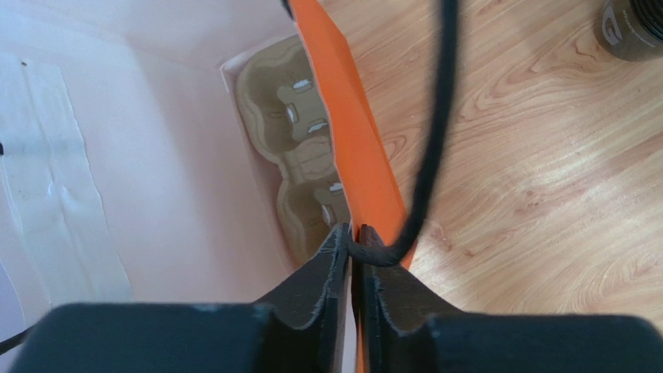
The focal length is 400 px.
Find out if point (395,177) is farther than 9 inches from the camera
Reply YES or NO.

YES.

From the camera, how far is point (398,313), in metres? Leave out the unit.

0.070

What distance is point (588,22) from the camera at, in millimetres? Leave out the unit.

324

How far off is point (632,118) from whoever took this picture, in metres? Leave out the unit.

0.321

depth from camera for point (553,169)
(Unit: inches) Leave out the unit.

13.4

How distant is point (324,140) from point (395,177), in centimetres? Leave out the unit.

7.8

